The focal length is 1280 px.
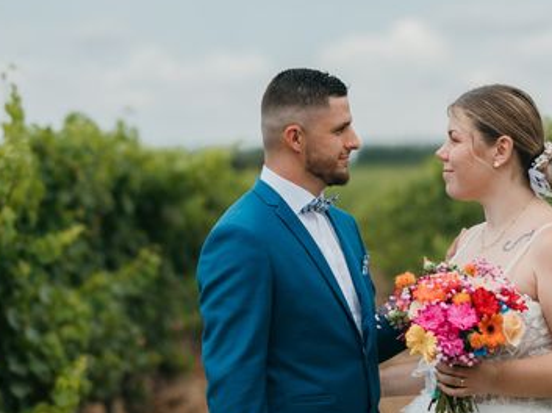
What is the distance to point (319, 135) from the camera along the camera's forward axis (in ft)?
13.6

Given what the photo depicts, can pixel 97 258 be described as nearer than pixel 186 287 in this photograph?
Yes

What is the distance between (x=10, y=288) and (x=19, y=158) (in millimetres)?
747

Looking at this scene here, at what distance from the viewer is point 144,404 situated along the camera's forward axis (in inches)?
515

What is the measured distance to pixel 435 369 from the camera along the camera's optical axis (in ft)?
12.8

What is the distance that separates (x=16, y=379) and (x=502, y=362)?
14.0 feet

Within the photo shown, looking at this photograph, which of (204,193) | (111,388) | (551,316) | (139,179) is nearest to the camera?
(551,316)

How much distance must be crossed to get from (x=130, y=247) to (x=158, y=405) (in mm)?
2063

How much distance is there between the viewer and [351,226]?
178 inches

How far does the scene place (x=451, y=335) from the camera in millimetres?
3695

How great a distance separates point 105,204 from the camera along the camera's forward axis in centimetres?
1171

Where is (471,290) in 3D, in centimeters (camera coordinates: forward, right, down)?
(374, 57, 25)

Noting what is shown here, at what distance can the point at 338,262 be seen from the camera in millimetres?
4293

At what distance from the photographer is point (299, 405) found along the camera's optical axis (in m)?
4.03

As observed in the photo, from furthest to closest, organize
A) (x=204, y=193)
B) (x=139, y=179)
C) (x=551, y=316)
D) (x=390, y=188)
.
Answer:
(x=390, y=188) > (x=204, y=193) > (x=139, y=179) > (x=551, y=316)

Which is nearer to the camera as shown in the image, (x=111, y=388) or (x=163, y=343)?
(x=111, y=388)

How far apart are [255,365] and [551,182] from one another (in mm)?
1171

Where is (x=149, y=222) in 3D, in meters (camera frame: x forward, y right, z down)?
(14.70, -1.44, 0.19)

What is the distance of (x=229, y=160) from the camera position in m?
18.7

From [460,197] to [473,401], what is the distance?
2.30ft

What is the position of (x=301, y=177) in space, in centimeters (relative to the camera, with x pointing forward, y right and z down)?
(421, 8, -10)

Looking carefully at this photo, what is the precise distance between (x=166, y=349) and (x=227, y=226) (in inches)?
408

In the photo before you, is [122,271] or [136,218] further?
[136,218]
